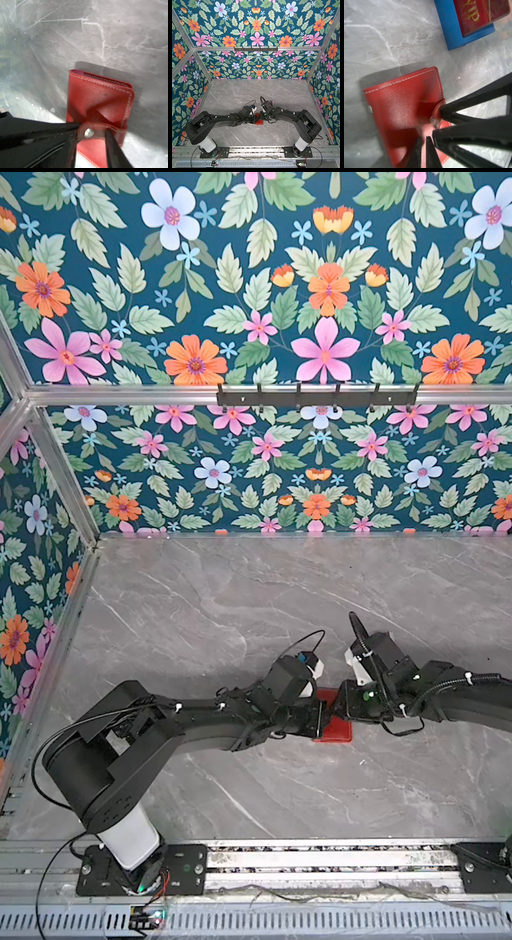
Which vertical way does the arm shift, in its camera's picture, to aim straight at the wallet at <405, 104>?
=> Up
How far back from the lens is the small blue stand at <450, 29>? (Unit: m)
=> 0.131 metres
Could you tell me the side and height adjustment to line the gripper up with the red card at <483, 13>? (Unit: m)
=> Right: 0.076 metres; up: 0.111 metres
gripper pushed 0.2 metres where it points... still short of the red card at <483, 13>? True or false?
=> False
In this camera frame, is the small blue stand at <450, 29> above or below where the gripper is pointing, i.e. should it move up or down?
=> Up
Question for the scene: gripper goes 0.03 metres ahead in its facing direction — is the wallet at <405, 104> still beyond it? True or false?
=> False
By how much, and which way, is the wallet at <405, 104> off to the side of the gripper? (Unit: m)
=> Left: 0.017 metres
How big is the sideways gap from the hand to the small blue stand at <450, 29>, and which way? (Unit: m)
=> Right: 0.037 metres
